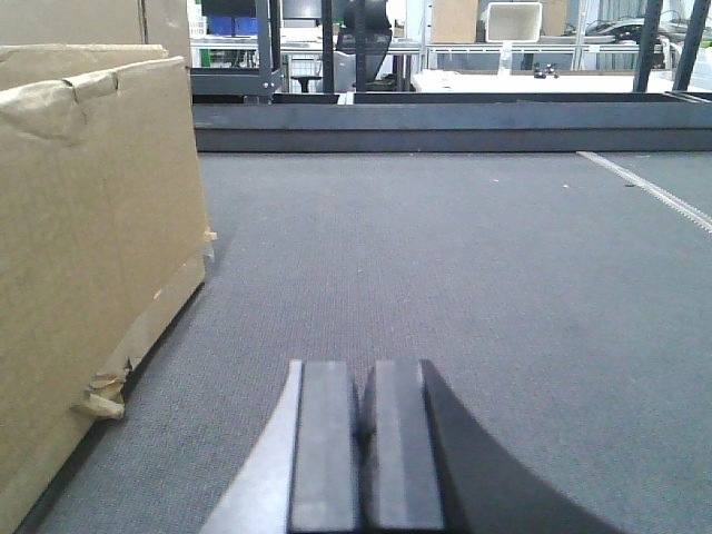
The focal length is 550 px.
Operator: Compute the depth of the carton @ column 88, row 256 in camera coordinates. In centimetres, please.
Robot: Roughly 29.3 cm.
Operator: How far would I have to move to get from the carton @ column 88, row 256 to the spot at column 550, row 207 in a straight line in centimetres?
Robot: 54.7 cm
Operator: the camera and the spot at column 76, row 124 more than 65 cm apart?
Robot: no
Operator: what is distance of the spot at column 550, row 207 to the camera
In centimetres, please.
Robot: Maybe 68.1 cm.
